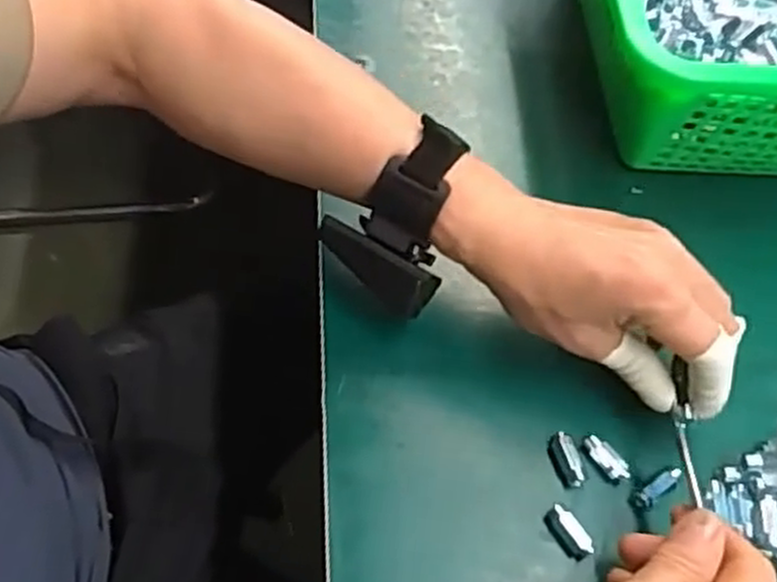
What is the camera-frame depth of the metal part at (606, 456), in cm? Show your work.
Edge pixels: (585, 436), (626, 480)
True size across the line of sight: about 3.2 cm
Apparent size = sqrt((626 - 585)^2 + (480 - 436)^2) = 60 px
Focal length: about 770 px
Distance = focal length * true size / apparent size = 770 * 3.2 / 60 = 41.1 cm
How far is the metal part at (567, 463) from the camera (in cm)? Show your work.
Edge pixels: (555, 432), (579, 487)
True size across the line of sight: about 3.2 cm
Apparent size = sqrt((579 - 555)^2 + (487 - 432)^2) = 60 px
Distance = focal length * true size / apparent size = 770 * 3.2 / 60 = 41.1 cm
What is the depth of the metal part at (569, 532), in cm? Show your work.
Edge pixels: (551, 506), (589, 557)
True size across the line of sight: about 3.1 cm
Apparent size = sqrt((589 - 551)^2 + (557 - 506)^2) = 64 px
Distance = focal length * true size / apparent size = 770 * 3.1 / 64 = 37.3 cm
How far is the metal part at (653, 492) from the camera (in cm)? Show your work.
Edge pixels: (634, 507), (680, 468)
True size across the line of sight: about 3.1 cm
Apparent size = sqrt((680 - 634)^2 + (507 - 468)^2) = 60 px
Distance = focal length * true size / apparent size = 770 * 3.1 / 60 = 39.8 cm
